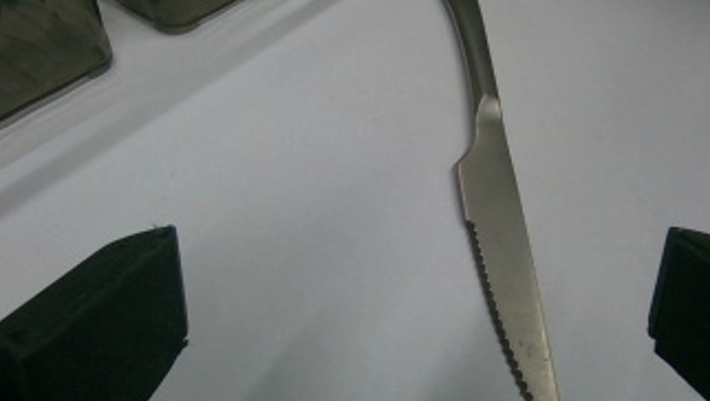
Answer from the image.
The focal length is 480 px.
Q1. what is the distance from camera to the spot at 237,225 minus the distance to the spot at 691,285
Measure in m. No need to be exact.
A1. 0.08 m

Q2. between the spot at 312,320 and the spot at 27,128 which is further from camera
A2. the spot at 27,128

Q3. Guess how far the spot at 115,298 is from the lens. Measure in m. No need to be exact.
A3. 0.07 m

Q4. Quick check: how far is the spot at 691,285 from the spot at 237,225? Measure in m. No need to be exact.
A4. 0.12 m

Q5. How far away from the viewer does the spot at 397,241 sit? Measure in m. No need to be exact.
A5. 0.15 m

